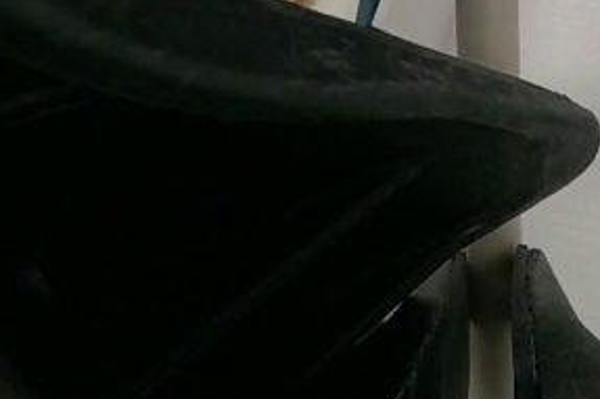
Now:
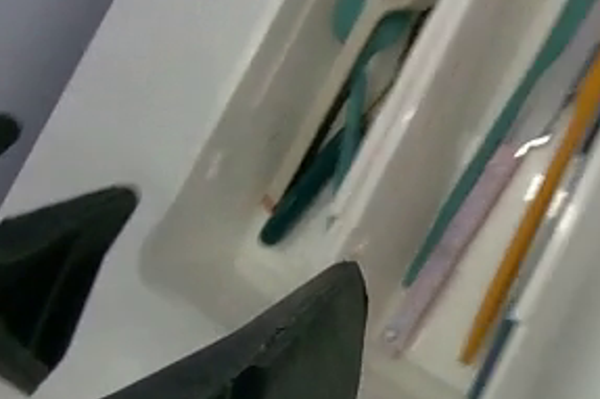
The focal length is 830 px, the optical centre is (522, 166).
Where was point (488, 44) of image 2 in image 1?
out of view
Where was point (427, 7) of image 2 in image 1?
out of view
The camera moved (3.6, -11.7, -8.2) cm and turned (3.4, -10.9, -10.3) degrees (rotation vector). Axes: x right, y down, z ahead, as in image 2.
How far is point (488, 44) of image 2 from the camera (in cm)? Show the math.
In image 1: out of view, so can't triangulate
Depth ≈ 39.1 cm
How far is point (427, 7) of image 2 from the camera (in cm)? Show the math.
In image 1: out of view, so can't triangulate
Depth ≈ 39.0 cm
